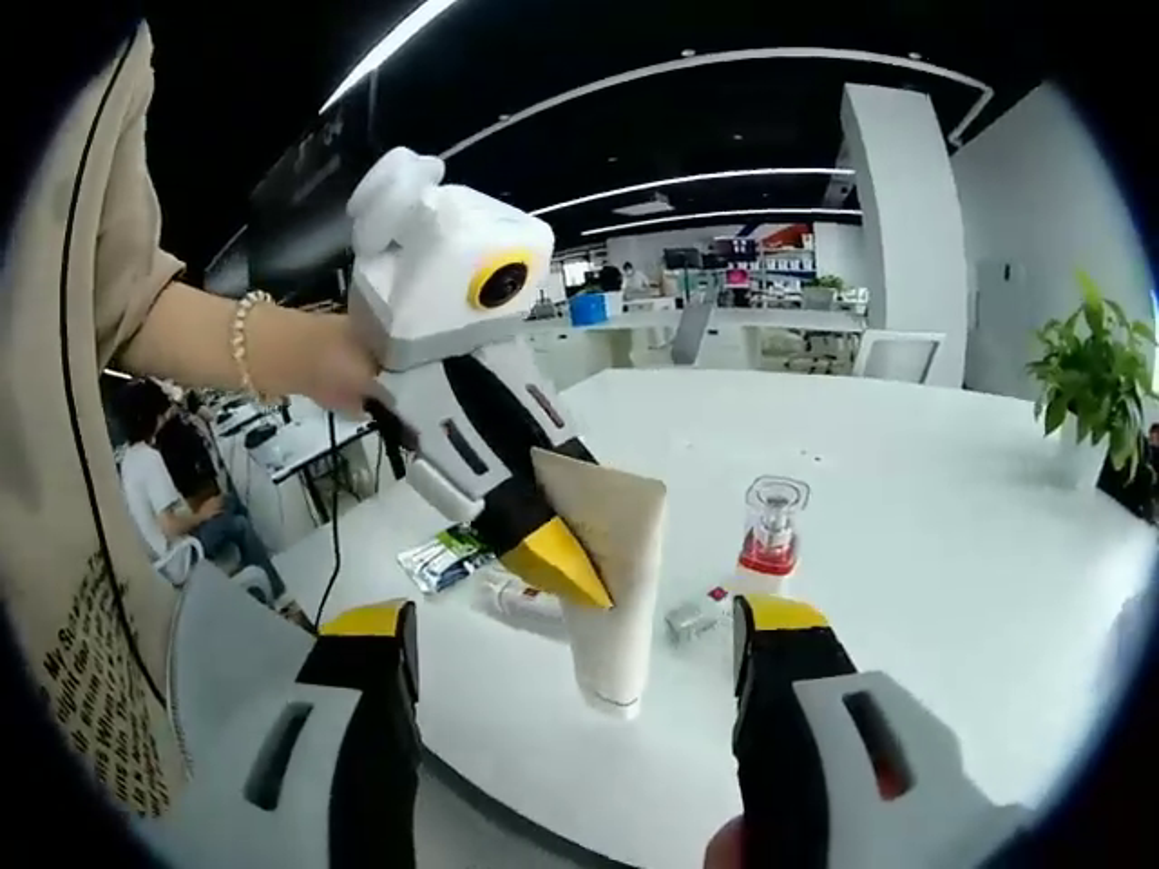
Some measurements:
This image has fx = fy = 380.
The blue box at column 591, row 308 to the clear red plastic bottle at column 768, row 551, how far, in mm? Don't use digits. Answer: Two thousand eight hundred forty millimetres.
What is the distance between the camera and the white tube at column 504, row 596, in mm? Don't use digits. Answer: Three hundred forty-five millimetres.
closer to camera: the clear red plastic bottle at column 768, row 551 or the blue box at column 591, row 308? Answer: The clear red plastic bottle.
